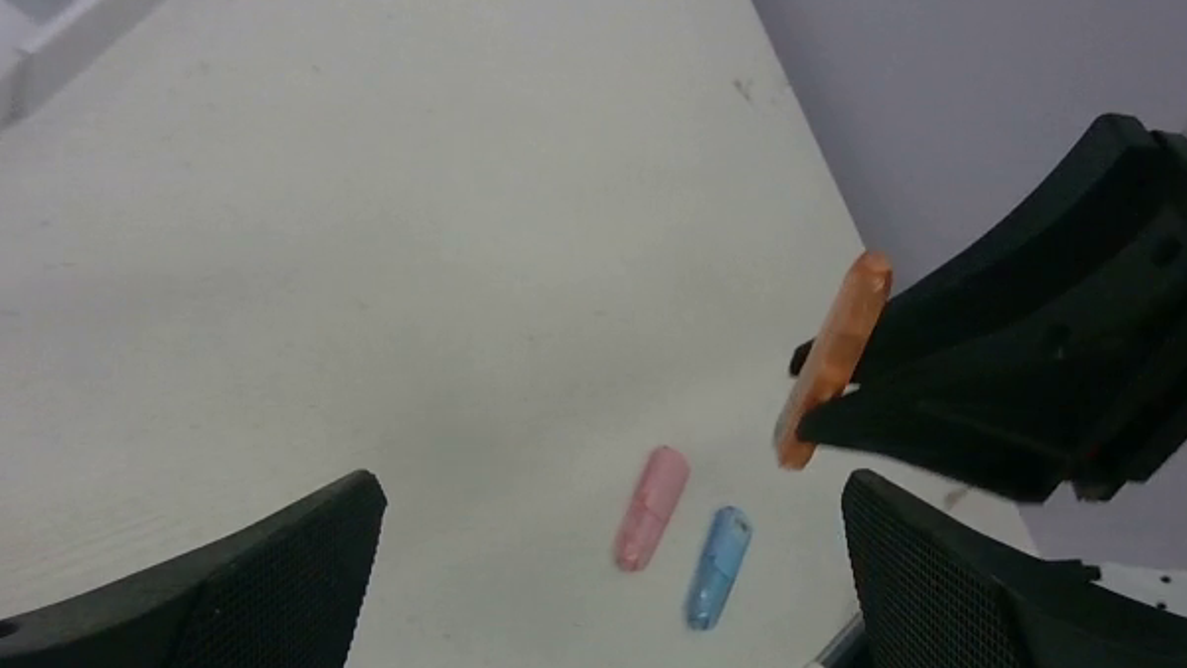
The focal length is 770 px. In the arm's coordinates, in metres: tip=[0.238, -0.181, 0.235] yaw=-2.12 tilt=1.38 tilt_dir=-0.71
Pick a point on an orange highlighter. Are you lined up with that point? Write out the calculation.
Orange highlighter: pixel (836, 350)
Where the gripper would land if it went straight down: (252, 659)
Gap right in the picture ≈ 0.099 m
Gap up in the picture ≈ 0.079 m
Picture right, in the arm's axes = (cos(yaw), sin(yaw)) = (cos(-2.12), sin(-2.12)) = (-0.522, -0.853)
Picture up, in the arm's axes = (-sin(yaw), cos(yaw)) = (0.853, -0.522)
Move = gap right · picture right + gap up · picture up = 0.099 · (-0.522, -0.853) + 0.079 · (0.853, -0.522) = (0.016, -0.126) m
Target = tip + move = (0.238, -0.181) + (0.016, -0.126) = (0.254, -0.307) m
Length of the move = √(0.016² + (-0.126)²) = 0.127 m
Lined up (within 0.02 m)? 0.127 ≥ 0.02, so no
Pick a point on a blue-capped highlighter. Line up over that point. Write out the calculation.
Blue-capped highlighter: pixel (725, 546)
Where the gripper would land if it went straight down: (252, 659)
Gap right in the picture ≈ 0.262 m
Gap up in the picture ≈ 0.093 m
Picture right, in the arm's axes = (cos(yaw), sin(yaw)) = (cos(-2.12), sin(-2.12)) = (-0.522, -0.853)
Picture up, in the arm's axes = (-sin(yaw), cos(yaw)) = (0.853, -0.522)
Move = gap right · picture right + gap up · picture up = 0.262 · (-0.522, -0.853) + 0.093 · (0.853, -0.522) = (-0.057, -0.272) m
Target = tip + move = (0.238, -0.181) + (-0.057, -0.272) = (0.181, -0.453) m
Length of the move = √((-0.057)² + (-0.272)²) = 0.278 m
Lined up already (within 0.02 m)? 0.278 ≥ 0.02, so no
